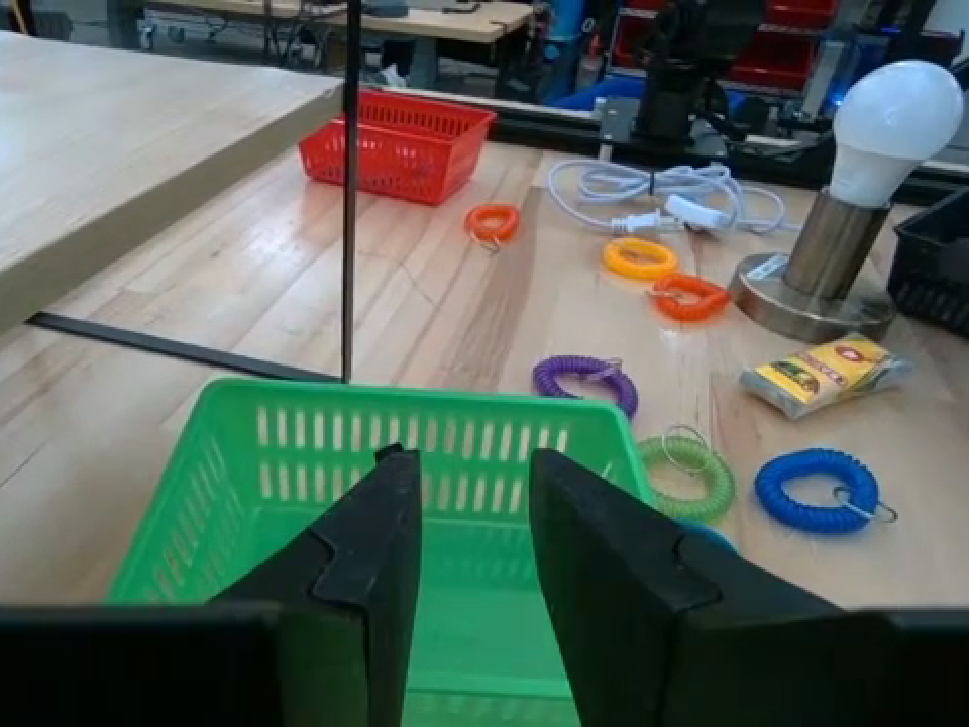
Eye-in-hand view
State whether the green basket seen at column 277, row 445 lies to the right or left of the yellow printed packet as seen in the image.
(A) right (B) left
(B)
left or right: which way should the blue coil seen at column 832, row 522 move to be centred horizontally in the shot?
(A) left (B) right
(A)
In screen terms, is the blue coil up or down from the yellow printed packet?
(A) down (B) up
(A)
